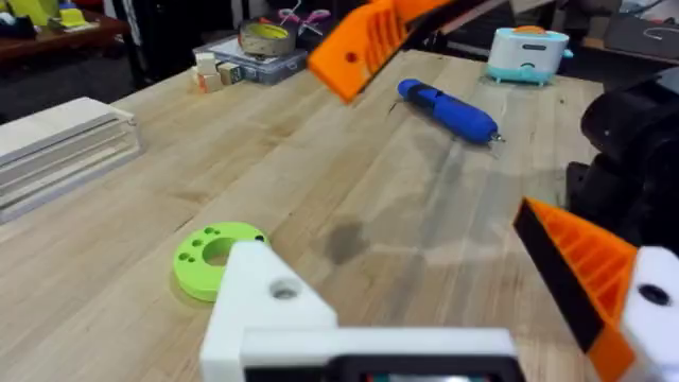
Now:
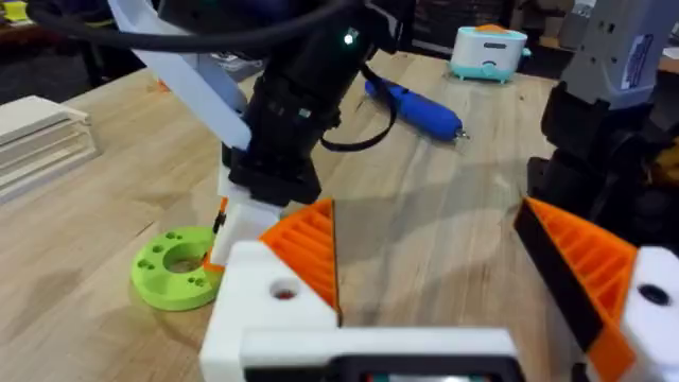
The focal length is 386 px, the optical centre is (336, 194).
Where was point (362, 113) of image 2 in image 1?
[395, 115]
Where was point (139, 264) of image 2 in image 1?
[180, 257]
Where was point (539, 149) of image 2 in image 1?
[578, 154]
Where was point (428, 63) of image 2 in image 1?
[463, 65]
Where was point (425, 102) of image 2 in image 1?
[460, 104]
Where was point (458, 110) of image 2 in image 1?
[494, 113]
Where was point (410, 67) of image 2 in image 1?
[444, 69]
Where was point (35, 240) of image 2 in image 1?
[85, 231]
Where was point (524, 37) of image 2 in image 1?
[566, 38]
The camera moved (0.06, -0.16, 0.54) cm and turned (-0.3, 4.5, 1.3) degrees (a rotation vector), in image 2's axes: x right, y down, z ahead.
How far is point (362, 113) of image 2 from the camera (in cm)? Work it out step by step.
Same point in image 1: (395, 115)
Lens distortion: small
Without the rotation = (395, 115) rotated by (0.3, -4.5, -1.3) degrees = (363, 113)
Parallax in x = 363 - 362 = 1 px, too small to triangulate
Estimated depth ≈ 64.6 cm
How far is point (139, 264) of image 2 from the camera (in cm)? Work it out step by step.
Same point in image 1: (180, 257)
Lens distortion: small
Without the rotation = (180, 257) rotated by (0.3, -4.5, -1.3) degrees = (145, 261)
Parallax in x = 145 - 139 = 6 px, too small to triangulate
Estimated depth ≈ 33.7 cm
